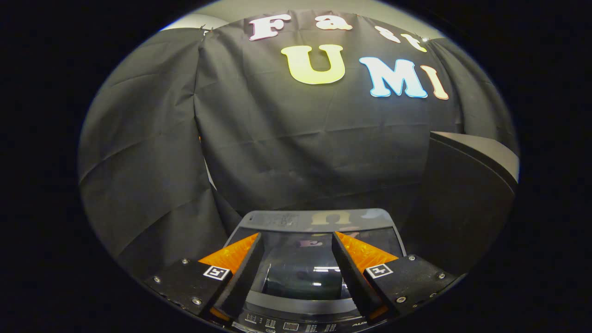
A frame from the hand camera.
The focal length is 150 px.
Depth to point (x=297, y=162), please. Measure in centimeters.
70.8 cm.

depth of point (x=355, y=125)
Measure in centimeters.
64.6 cm.

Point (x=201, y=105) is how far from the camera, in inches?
20.1 in.

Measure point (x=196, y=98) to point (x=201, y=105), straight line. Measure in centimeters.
5.8 cm.

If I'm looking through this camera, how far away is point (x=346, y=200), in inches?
30.8 in.

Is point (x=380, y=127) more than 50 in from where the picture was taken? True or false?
False.

